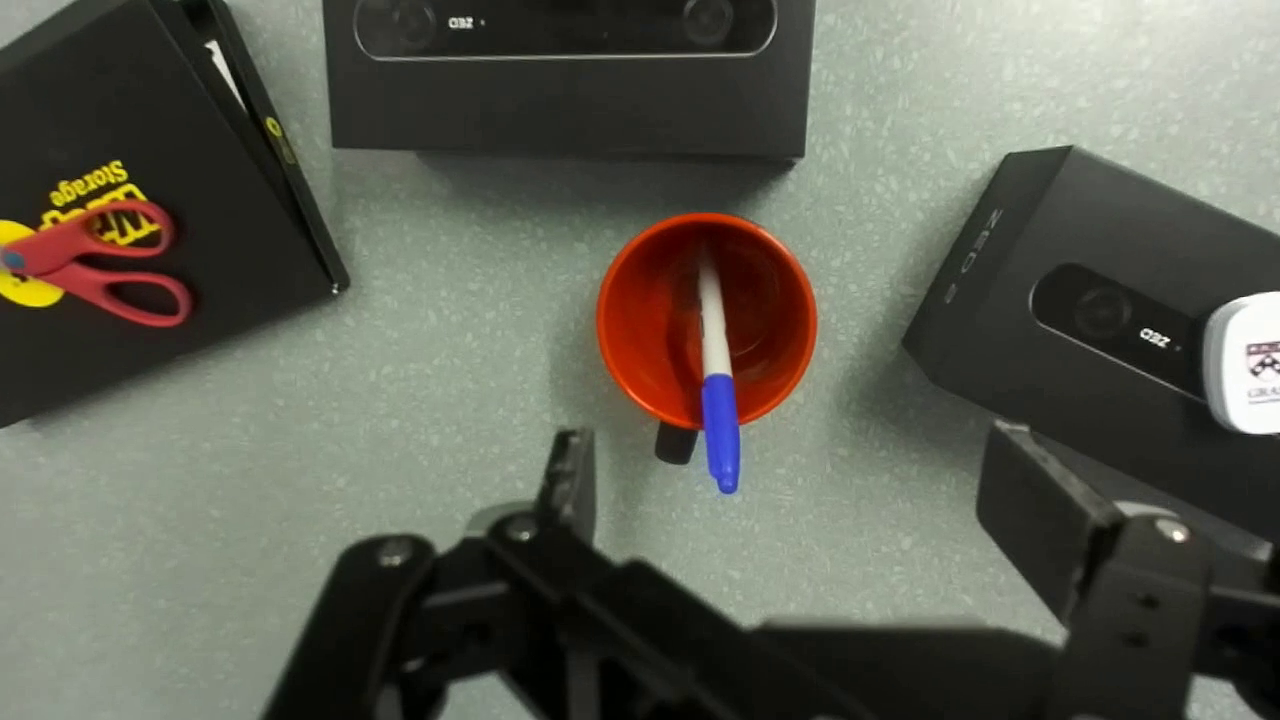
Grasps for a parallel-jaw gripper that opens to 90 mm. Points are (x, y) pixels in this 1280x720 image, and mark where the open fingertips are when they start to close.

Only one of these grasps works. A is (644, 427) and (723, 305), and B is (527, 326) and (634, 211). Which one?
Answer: A

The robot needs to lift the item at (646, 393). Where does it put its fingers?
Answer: [[594, 306], [776, 206]]

